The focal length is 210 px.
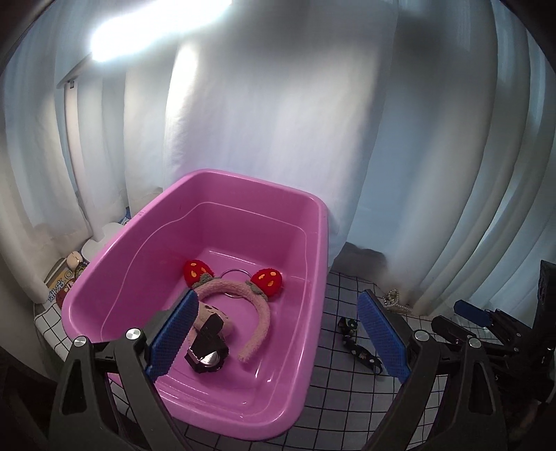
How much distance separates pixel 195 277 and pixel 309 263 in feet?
0.700

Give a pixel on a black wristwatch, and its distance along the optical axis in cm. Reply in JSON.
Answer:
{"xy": [207, 350], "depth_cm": 23.4}

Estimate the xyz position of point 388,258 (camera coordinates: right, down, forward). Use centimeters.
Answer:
(24.6, 6.0, 42.8)

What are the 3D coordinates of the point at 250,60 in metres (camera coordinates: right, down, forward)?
(-0.045, -0.279, 0.261)

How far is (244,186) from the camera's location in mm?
372

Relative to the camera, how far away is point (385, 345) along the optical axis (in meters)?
0.074

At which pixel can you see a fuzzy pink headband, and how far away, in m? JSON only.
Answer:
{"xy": [262, 313], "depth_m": 0.348}

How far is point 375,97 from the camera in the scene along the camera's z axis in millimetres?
209

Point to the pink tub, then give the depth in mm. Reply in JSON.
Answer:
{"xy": [146, 239], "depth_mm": 259}

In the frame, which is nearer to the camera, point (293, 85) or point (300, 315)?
point (300, 315)

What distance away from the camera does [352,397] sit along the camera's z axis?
0.264 m

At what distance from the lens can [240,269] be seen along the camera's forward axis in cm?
43.5

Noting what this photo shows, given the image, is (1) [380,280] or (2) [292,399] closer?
(2) [292,399]

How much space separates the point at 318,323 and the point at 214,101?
34.6cm

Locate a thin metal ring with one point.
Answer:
(236, 270)

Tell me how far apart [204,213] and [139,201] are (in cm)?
22.5

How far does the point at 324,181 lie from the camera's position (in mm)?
329

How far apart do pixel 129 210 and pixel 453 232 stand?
2.463 ft

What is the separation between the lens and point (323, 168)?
319 mm

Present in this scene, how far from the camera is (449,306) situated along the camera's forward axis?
36.3cm

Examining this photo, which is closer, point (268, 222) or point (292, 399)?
point (292, 399)
